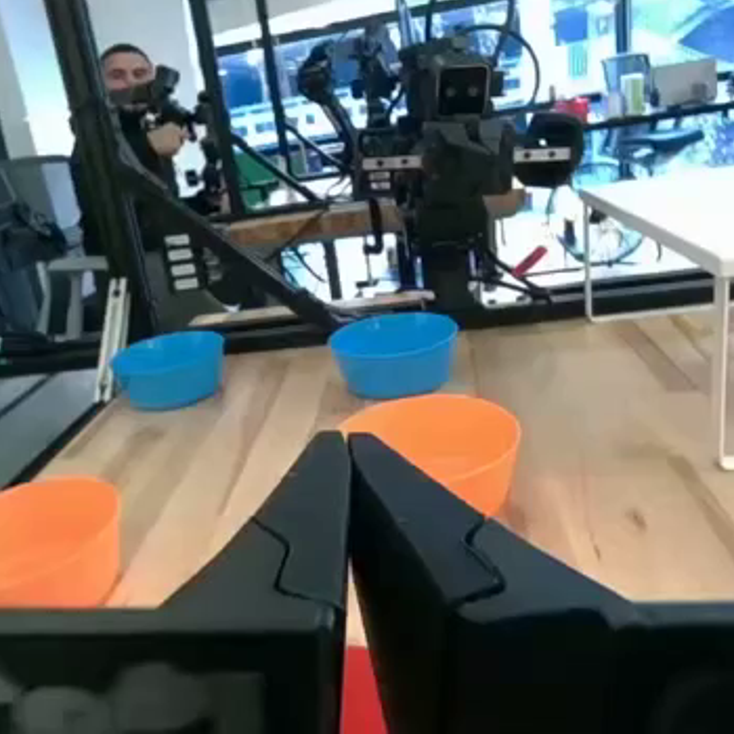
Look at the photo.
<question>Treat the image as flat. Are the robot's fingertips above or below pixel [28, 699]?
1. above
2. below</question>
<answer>1</answer>
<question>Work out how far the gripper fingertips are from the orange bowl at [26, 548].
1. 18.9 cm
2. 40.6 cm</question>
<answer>2</answer>
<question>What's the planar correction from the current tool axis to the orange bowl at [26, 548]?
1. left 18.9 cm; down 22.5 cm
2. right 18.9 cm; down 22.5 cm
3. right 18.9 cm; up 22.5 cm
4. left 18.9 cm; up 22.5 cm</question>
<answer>1</answer>
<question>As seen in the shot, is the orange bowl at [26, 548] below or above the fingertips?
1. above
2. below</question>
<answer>2</answer>
